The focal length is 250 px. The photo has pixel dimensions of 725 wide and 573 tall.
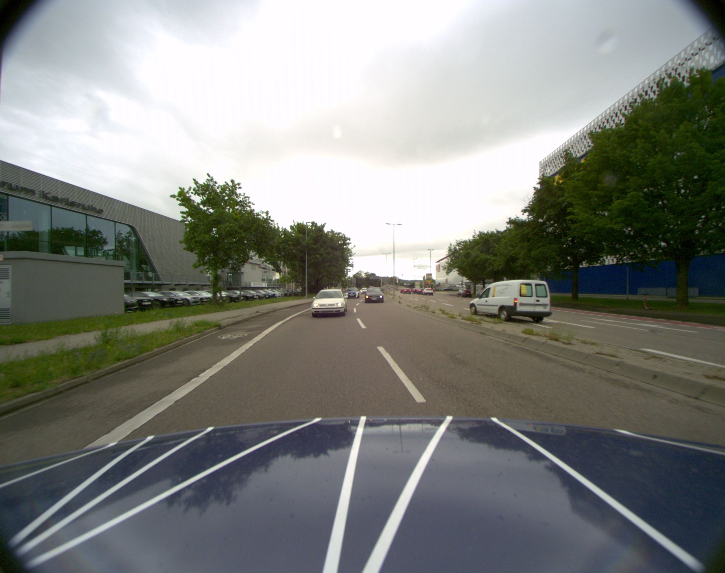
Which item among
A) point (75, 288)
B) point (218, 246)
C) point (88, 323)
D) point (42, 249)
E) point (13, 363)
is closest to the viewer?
point (13, 363)

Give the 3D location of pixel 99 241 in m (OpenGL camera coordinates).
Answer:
(-44.07, 7.95, -42.50)

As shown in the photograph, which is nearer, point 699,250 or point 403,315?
point 403,315

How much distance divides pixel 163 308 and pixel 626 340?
20857 mm

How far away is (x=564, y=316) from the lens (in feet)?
29.9

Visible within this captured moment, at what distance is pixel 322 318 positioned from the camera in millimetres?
13630

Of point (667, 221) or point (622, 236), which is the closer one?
point (667, 221)

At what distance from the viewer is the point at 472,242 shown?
5198cm

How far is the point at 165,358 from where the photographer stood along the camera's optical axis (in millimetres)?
6457

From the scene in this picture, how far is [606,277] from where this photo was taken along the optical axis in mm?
40352

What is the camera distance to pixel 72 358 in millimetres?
5708

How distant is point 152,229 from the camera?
108 feet

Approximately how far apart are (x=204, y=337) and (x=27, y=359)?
3.66 m

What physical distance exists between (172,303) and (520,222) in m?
35.8

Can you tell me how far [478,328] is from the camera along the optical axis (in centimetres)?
844

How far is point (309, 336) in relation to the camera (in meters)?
8.68

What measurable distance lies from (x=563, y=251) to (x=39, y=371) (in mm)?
36115

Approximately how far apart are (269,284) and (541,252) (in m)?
58.0

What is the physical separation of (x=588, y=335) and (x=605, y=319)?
27.0 feet

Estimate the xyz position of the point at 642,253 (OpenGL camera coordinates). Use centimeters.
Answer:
(2238, 290, -2047)

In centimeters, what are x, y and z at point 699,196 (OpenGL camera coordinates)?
(2231, 617, -1693)

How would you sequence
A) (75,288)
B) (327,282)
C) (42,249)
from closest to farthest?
(75,288), (42,249), (327,282)

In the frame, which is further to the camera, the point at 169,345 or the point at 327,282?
the point at 327,282
